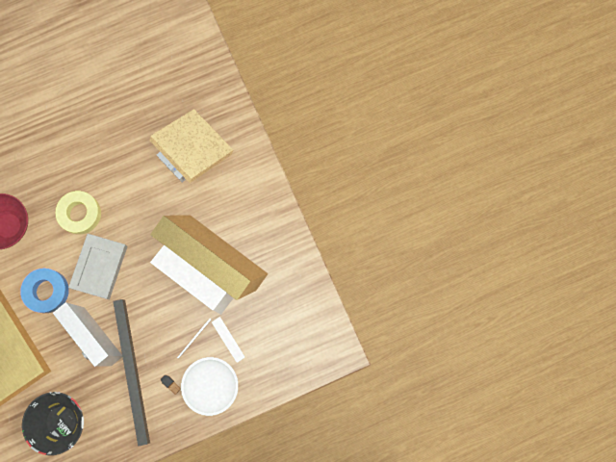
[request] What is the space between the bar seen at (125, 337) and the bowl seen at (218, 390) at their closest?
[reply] 63 mm.
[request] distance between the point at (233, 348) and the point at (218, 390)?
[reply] 65 mm.
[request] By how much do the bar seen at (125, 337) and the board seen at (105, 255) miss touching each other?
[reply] 11 mm.
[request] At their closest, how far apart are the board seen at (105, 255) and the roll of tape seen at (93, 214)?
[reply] 6 mm.
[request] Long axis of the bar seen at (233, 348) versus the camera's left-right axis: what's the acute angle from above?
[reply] 57 deg.
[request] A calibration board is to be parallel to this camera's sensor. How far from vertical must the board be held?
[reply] 80 deg.
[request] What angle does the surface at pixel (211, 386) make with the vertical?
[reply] 90 deg.
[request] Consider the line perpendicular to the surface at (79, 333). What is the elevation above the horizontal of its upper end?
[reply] 90 deg.
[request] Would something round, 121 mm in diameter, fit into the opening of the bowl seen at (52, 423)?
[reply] No.
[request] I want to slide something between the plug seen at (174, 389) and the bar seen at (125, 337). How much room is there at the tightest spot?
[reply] 33 mm.
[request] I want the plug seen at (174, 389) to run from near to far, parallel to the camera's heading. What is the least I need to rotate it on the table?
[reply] 47 deg.
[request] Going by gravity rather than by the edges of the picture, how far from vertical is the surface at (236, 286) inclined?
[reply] 75 deg.
